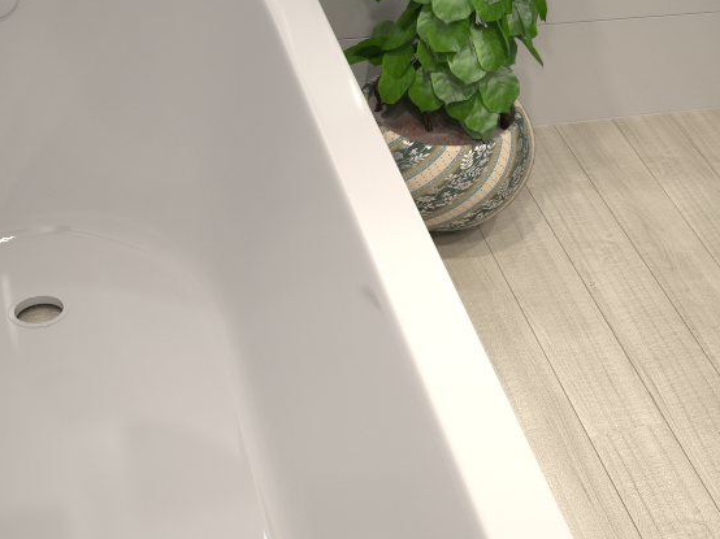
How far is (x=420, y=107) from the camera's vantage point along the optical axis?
2.27m

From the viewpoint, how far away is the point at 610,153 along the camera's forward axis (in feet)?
9.08

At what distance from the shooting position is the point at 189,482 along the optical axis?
1.91 metres

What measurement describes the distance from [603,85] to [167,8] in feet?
3.85

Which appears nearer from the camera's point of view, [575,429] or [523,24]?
[575,429]

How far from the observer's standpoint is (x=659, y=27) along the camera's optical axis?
273cm

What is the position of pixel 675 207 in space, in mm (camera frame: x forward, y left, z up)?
(2614, -727, 145)

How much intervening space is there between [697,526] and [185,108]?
1.19 meters

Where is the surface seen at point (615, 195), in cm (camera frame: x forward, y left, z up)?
(264, -59, 17)

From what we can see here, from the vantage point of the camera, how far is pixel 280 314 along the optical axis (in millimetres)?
1856

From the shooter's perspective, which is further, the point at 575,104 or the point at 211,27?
the point at 575,104

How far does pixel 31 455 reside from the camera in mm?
1947

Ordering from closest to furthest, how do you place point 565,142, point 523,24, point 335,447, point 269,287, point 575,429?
point 335,447
point 269,287
point 575,429
point 523,24
point 565,142

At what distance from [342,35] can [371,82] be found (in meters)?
0.16

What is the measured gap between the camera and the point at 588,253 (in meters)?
2.47

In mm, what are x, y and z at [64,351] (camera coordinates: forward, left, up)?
(2135, 530, -149)

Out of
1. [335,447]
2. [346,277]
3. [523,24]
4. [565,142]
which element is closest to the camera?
[346,277]

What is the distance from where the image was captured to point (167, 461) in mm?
1944

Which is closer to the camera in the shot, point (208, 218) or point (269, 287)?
point (269, 287)

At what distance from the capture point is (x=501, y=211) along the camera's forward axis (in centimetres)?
241

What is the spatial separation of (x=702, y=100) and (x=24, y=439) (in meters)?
1.86

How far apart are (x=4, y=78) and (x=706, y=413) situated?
145 centimetres

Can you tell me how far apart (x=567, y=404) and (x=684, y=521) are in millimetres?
318
